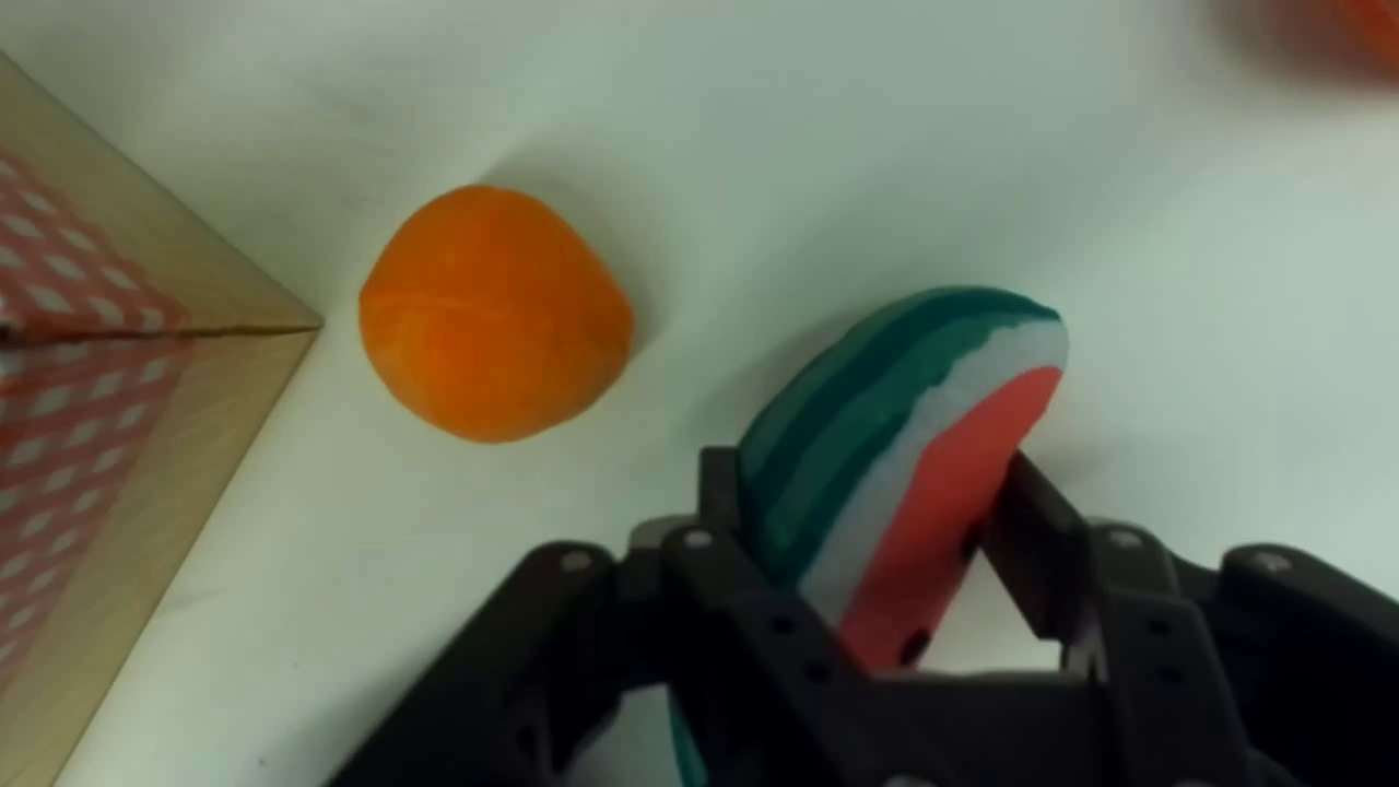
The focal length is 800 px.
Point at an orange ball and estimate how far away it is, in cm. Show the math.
Pixel: (493, 302)
Opposite edges: (400, 229), (581, 410)
Apparent span = √((581 − 400)² + (410 − 229)²) = 256 px
Physical span ≈ 5.2 cm
Distance from the camera = focal length × physical span ÷ apparent span = 800 × 5.2 ÷ 256 = 16.2 cm
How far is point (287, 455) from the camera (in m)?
0.22
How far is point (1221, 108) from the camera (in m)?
0.16
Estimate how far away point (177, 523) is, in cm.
20.8
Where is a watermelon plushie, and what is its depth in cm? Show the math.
Pixel: (877, 449)
Opposite edges: (775, 399), (990, 505)
Apparent span = √((990 − 775)² + (505 − 399)²) = 240 px
Physical span ≈ 4.4 cm
Distance from the camera = focal length × physical span ÷ apparent span = 800 × 4.4 ÷ 240 = 14.7 cm
